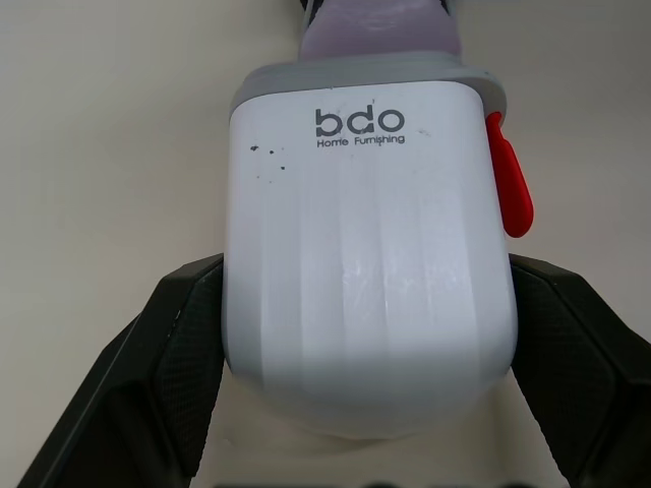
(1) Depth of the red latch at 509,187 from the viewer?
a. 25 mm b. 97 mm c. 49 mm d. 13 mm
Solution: b
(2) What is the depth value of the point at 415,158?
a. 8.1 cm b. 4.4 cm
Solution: a
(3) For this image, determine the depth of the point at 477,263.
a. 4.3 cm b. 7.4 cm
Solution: b
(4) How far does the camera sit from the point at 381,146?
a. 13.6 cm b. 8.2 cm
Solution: b
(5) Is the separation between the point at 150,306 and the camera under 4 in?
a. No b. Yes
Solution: b
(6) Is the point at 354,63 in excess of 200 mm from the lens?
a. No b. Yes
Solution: a
